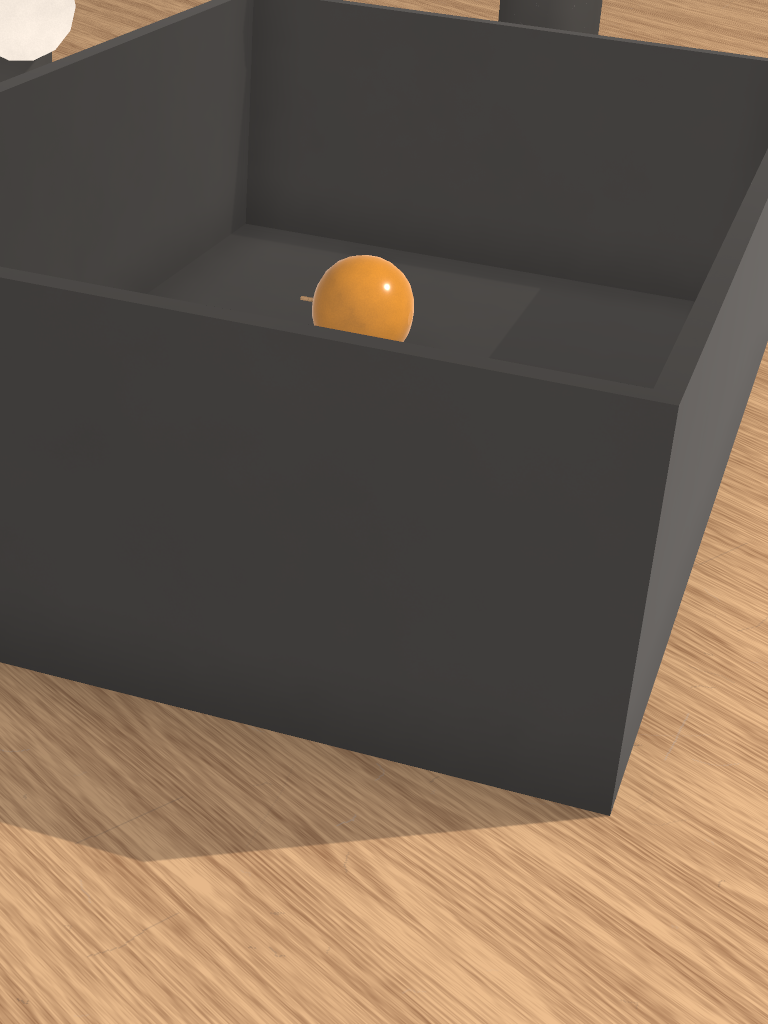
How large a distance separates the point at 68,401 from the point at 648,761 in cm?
26.8

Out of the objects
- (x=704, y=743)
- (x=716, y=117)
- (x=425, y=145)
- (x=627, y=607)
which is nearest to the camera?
(x=627, y=607)

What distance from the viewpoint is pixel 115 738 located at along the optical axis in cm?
64.8

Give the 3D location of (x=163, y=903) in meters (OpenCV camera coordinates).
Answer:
(-0.075, 0.134, 0.566)

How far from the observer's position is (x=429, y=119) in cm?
114.7

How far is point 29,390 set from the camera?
62.8 cm

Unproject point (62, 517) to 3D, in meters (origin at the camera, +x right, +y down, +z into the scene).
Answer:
(-0.126, 0.002, 0.648)

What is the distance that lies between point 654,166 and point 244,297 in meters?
0.289

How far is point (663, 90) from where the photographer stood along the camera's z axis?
109.0 centimetres

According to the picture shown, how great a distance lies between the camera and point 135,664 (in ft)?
2.191

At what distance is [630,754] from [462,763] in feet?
0.240

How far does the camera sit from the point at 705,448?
28.31 inches

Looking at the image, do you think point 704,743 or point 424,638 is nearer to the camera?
point 424,638

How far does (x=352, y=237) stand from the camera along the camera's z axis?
1.202 meters

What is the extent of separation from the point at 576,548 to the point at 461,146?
2.049 ft

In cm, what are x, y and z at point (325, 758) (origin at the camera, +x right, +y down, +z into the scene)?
(-2.3, 9.6, 64.7)

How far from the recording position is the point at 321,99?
116.5 centimetres

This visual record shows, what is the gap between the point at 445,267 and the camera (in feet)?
3.835

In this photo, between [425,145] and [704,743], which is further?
[425,145]

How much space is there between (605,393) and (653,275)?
2.009 feet

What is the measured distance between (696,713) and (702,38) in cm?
148.1

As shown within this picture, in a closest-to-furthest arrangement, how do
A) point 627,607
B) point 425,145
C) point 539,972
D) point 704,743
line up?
point 539,972 < point 627,607 < point 704,743 < point 425,145
